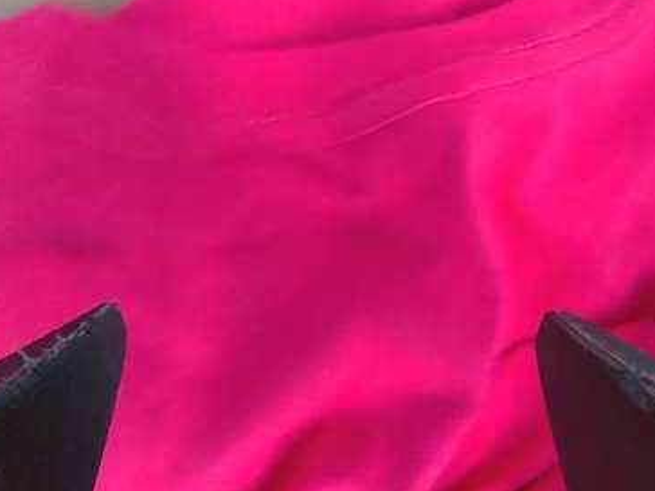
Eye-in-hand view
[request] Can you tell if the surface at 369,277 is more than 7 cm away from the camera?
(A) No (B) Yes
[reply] (B) Yes
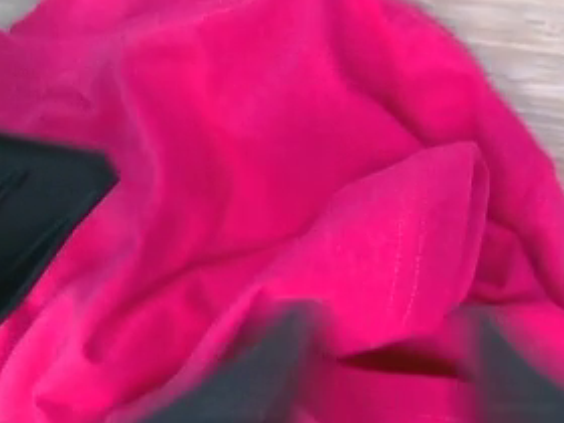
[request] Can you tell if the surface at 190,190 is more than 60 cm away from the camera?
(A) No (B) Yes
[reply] (A) No
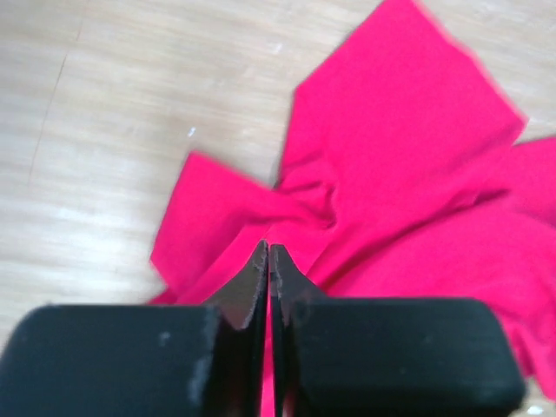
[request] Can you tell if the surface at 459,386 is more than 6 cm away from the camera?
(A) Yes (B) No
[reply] (B) No
